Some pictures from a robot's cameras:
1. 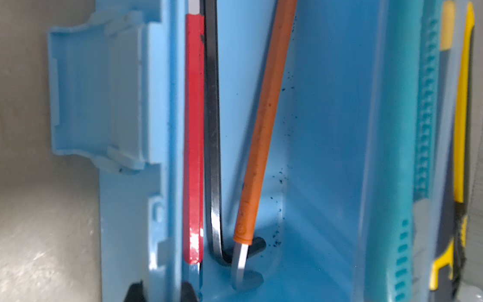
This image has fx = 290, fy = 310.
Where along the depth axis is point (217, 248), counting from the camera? 17.4 cm
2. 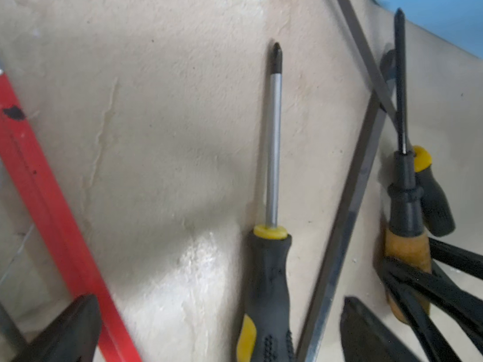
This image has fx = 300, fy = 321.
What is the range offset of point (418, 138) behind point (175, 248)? 6.8 cm
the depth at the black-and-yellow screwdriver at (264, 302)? 13.0 cm
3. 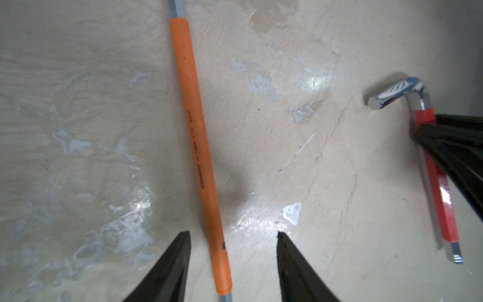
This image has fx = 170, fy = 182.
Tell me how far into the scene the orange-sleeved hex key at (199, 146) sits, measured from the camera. 9.7 cm
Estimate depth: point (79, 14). 8.7 cm
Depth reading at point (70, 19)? 8.6 cm
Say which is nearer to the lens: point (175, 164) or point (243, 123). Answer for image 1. Point (175, 164)
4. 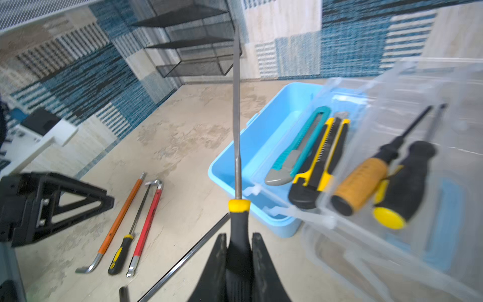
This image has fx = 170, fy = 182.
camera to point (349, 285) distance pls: 19.4 cm
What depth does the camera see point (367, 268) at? 19.9 cm
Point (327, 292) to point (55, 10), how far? 86.7 cm
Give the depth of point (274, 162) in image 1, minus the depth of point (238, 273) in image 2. 6.7 cm
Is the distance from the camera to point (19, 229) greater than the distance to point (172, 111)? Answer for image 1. Yes
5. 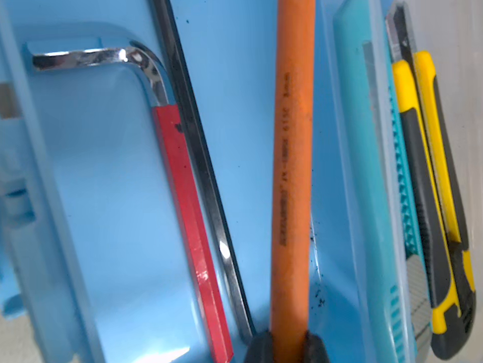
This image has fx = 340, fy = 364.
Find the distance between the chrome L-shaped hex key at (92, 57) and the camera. 14.9 cm
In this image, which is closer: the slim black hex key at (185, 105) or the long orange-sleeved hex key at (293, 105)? The long orange-sleeved hex key
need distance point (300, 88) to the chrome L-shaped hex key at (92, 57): 10.1 cm
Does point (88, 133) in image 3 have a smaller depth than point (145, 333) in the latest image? Yes
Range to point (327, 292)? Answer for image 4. 19.8 cm
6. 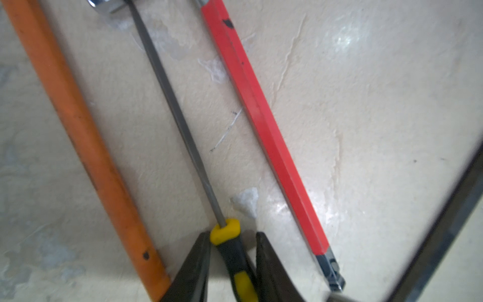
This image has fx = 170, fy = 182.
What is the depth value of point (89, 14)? 7.9 cm
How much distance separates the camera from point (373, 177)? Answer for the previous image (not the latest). 12.5 cm
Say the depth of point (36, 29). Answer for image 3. 8.3 cm
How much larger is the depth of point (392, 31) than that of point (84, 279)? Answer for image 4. 7.5 cm
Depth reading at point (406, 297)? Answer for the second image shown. 17.4 cm
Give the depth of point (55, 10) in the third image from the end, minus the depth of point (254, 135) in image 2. 35.4 cm
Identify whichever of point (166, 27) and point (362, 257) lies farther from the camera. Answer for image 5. Point (166, 27)
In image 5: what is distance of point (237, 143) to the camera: 19.1 cm
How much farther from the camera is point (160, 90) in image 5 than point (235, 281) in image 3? 3.9 cm
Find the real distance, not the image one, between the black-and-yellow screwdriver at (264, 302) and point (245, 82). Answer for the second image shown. 8.6 cm
